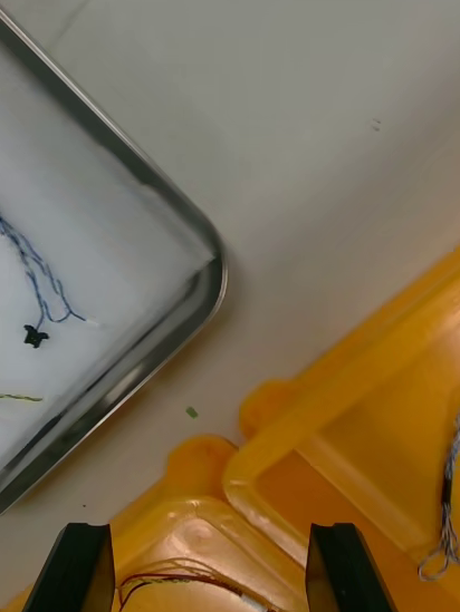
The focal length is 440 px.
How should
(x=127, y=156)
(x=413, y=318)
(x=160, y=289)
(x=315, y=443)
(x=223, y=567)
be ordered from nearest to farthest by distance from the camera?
(x=413, y=318)
(x=127, y=156)
(x=160, y=289)
(x=315, y=443)
(x=223, y=567)

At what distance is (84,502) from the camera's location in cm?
29.9

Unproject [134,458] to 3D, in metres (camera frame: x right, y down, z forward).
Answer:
(-0.063, 0.102, 0.286)

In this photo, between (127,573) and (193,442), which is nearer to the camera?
(193,442)

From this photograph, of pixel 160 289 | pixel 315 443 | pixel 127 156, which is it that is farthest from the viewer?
pixel 315 443

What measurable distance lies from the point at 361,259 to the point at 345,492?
15.2cm

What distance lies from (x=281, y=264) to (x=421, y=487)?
0.17 m

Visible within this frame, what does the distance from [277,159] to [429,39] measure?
0.09 metres

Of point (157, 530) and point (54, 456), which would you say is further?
point (54, 456)

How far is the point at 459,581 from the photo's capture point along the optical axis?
0.984 ft

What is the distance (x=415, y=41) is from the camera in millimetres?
214

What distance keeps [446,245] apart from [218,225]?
122 millimetres

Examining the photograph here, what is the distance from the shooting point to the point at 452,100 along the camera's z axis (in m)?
0.22

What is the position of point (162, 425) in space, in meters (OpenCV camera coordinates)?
(-0.043, 0.077, 0.278)

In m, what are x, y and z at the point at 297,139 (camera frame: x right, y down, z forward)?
(0.034, -0.084, 0.228)

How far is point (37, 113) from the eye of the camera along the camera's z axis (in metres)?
0.23

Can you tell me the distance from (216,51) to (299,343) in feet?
0.52

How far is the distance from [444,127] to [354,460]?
0.641 ft

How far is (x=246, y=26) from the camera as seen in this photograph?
214 millimetres

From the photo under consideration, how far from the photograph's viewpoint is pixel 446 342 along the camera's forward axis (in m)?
0.25

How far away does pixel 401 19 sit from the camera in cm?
21.1

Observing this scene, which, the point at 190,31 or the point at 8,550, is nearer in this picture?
the point at 190,31

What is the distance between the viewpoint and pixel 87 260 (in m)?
0.24
